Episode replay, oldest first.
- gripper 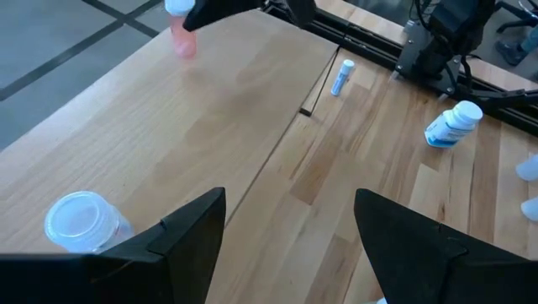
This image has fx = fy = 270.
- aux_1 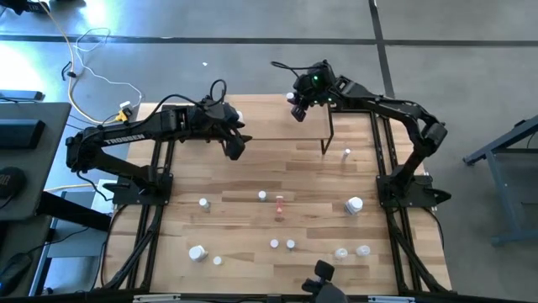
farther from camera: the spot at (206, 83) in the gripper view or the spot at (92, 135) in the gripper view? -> spot at (206, 83) in the gripper view
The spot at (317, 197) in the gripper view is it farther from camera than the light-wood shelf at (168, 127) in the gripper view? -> yes
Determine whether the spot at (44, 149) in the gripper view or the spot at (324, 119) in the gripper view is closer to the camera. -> spot at (44, 149) in the gripper view
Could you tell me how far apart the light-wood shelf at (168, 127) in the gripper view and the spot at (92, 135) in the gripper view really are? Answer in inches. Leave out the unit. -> 2.7
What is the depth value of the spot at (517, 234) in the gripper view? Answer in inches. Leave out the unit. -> 16.4
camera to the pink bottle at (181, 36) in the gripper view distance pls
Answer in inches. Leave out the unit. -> 11.3
